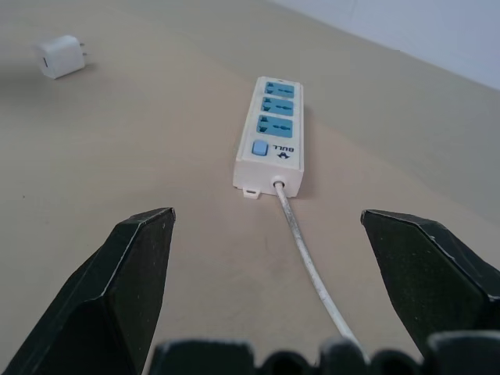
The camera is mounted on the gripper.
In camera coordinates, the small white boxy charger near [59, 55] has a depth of 363 millimeters.
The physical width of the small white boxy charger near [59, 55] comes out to 53 millimeters.
